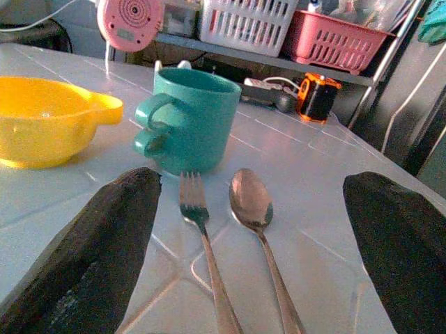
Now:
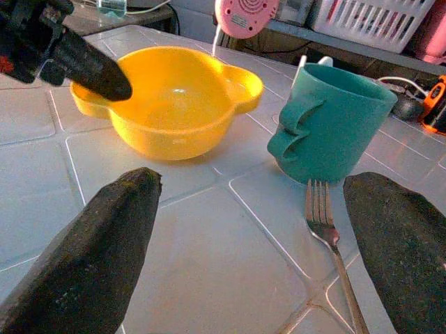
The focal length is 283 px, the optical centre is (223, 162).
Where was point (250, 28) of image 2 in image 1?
[138, 41]
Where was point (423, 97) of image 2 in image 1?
[297, 92]
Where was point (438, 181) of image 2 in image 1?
[306, 159]
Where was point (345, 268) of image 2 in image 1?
[212, 242]
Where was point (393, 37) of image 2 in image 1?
[268, 44]
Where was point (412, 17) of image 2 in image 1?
[279, 26]
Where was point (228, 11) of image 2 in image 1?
[112, 25]
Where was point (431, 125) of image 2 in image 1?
[306, 115]
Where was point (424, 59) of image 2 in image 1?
[297, 61]
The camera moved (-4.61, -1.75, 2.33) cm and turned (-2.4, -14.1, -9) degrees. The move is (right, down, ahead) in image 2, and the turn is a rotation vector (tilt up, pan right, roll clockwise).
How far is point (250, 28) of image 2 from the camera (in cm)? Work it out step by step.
In image 1: (138, 41)
Lens distortion: small
Without the rotation = (138, 41) rotated by (2.4, 14.1, 9) degrees = (229, 25)
Shift in x = 229 - 250 = -21 px
Pixels from centre = 229 - 223 = 6 px
Depth = (focal length · move right - pixels from centre · move ahead) / shift = (283 · (-4.61) - 6 · 2.33) / (-21) = (-1304.63 - 13.98) / (-21) = -1318.61 / (-21) = 62.8 cm
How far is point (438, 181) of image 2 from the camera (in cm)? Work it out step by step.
In image 1: (306, 159)
Lens distortion: small
Without the rotation = (306, 159) rotated by (2.4, 14.1, 9) degrees = (389, 167)
Shift in x = 389 - 438 = -49 px
Pixels from centre = 389 - 223 = 166 px
Depth = (focal length · move right - pixels from centre · move ahead) / shift = (283 · (-4.61) - 166 · 2.33) / (-49) = (-1304.63 - 386.78) / (-49) = -1691.41 / (-49) = 34.5 cm
